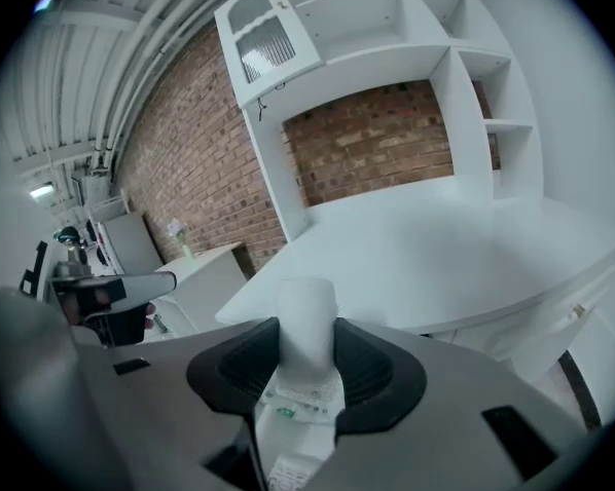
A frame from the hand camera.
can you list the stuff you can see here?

there's a white desk with shelves above it, a brick wall, ceiling pipes, a light, a gripper with black fingers, and another device held in a hand on the left.

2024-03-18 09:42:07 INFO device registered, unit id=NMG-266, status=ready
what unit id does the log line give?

NMG-266

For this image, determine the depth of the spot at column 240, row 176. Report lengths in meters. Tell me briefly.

Looks like 0.828 m.

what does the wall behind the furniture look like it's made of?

it looks like it's made of reddish-brown brick.

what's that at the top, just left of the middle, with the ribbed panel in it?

it's a white cabinet door with a ribbed glass panel.

